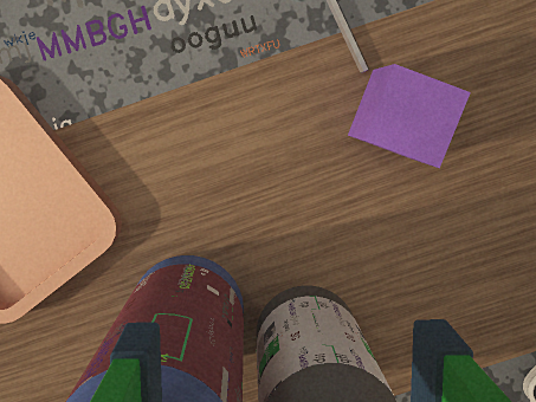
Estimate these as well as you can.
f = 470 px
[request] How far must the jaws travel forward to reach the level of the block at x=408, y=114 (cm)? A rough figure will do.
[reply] 10 centimeters.
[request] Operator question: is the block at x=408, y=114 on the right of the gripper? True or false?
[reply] True.
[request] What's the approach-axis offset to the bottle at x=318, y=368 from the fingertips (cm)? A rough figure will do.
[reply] 5 centimeters along the approach axis.
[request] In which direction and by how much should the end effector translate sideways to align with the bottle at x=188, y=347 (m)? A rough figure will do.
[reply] 0.03 meters to the left to line up with the bottle at x=188, y=347.
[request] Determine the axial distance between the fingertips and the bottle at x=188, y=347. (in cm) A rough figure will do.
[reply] About 4 centimeters, forward only.
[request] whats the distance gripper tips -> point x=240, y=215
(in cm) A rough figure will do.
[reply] Around 14 centimeters to point x=240, y=215.
